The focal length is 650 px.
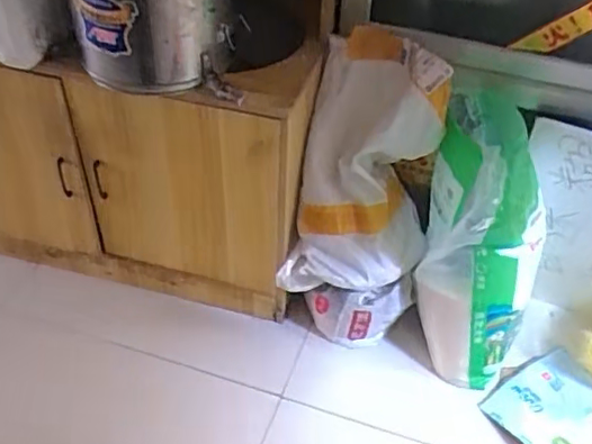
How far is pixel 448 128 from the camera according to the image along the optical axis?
145.9 cm

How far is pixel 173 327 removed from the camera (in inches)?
65.10

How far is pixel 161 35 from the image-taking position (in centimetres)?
110.2

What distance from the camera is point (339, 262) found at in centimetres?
145.9

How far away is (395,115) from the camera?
1.282 m

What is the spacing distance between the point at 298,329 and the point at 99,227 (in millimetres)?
563

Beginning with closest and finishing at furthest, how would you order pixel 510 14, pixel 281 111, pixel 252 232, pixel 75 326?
1. pixel 281 111
2. pixel 510 14
3. pixel 252 232
4. pixel 75 326

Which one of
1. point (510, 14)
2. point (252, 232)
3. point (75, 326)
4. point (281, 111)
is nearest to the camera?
point (281, 111)

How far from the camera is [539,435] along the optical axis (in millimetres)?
1489

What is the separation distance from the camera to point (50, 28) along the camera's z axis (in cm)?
113.2

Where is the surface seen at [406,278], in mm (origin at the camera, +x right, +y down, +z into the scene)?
(268, 136, 1566)

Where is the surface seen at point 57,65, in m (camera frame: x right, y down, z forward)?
(-0.436, -0.286, 1.194)

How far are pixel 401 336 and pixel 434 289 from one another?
182mm

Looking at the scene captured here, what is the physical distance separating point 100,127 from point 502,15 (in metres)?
0.871

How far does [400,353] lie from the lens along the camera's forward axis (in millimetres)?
1634

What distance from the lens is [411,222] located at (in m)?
1.557

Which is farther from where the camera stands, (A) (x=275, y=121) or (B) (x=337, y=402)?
(B) (x=337, y=402)

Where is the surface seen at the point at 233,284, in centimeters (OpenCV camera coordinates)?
(-15.8, 15.9, 163.8)

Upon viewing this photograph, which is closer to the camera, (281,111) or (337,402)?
(281,111)

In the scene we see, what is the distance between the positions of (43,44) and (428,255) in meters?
0.913

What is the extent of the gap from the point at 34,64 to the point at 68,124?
0.163m

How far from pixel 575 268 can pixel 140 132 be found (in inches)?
43.11
